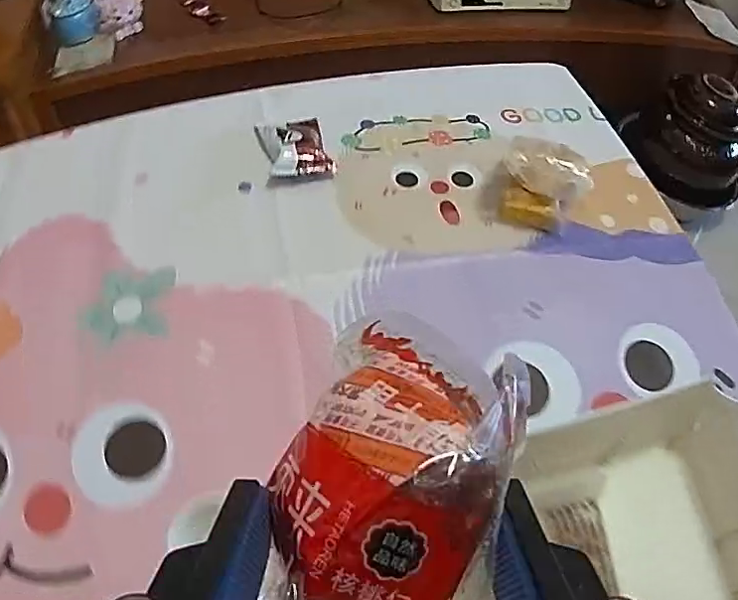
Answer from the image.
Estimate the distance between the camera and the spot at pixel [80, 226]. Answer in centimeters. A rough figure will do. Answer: In camera coordinates, the spot at pixel [80, 226] has a depth of 44 cm.
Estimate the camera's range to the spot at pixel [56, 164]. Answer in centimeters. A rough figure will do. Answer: The spot at pixel [56, 164] lies at roughly 48 cm from the camera.
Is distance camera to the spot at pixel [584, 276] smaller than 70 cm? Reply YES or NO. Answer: YES
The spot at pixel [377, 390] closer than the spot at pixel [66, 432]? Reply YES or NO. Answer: YES
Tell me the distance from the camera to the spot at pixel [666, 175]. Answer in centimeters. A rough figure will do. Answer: The distance from the camera to the spot at pixel [666, 175] is 130 cm.
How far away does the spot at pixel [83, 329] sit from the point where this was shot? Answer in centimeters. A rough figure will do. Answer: The depth of the spot at pixel [83, 329] is 39 cm.
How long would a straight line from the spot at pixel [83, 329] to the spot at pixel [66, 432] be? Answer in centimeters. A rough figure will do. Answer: In the real scene, the spot at pixel [83, 329] and the spot at pixel [66, 432] are separated by 8 cm, point to point.
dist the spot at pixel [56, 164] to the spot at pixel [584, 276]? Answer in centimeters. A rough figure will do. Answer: The spot at pixel [584, 276] lies at a distance from the spot at pixel [56, 164] of about 45 cm.
